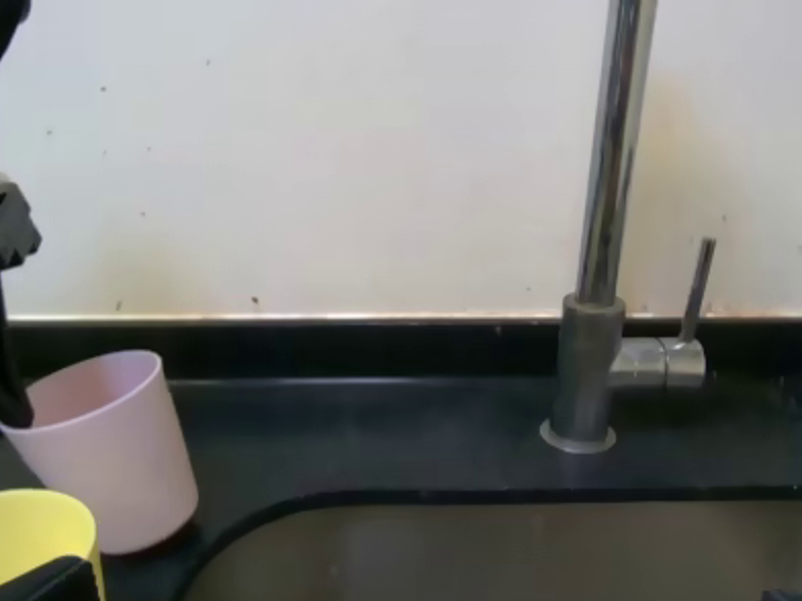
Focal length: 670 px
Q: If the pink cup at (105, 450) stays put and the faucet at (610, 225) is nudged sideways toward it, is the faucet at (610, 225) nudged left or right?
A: left
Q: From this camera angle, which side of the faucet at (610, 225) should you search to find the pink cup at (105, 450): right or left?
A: left
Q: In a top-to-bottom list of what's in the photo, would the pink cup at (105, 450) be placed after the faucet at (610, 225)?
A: yes
